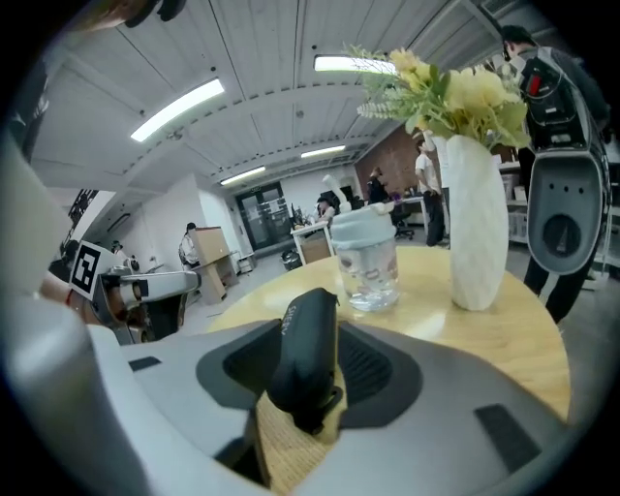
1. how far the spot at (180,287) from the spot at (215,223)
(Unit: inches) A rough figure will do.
I'd say 160 in.
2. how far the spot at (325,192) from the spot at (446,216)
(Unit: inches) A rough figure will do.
I'd say 159 in.
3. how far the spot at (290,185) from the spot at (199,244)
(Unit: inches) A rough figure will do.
I'd say 148 in.
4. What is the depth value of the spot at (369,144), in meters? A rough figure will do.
Maybe 4.11 m.
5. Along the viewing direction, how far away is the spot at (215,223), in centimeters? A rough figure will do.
It's about 337 cm away.
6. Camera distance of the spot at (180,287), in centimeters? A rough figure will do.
I'd say 14 cm.
